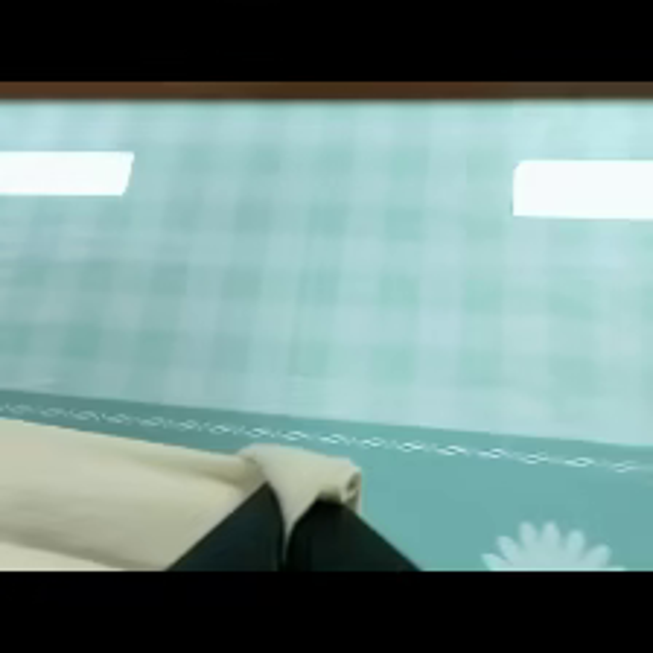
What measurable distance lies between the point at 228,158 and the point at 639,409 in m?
0.493

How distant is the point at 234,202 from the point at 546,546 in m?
0.463

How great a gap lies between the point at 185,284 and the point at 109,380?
0.418ft

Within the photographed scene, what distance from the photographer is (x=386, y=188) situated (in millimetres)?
709

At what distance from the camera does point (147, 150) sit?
2.561 ft

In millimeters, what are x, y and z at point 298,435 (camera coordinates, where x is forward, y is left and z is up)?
(624, -14, -68)

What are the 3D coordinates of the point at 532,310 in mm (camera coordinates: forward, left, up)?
(634, -235, 50)

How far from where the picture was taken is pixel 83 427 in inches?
26.24

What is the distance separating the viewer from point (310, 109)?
2.500ft

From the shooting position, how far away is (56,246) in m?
0.748

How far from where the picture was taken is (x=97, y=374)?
0.682 metres

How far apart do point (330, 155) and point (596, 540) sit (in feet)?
1.529

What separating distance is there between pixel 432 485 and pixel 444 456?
2.8cm

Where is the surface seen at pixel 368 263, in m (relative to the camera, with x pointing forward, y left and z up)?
(0.678, -0.087, 0.101)

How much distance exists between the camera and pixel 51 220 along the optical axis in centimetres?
76.4

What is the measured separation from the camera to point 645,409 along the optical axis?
1.918ft

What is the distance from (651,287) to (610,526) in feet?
0.752

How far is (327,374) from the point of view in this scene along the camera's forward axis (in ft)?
2.103
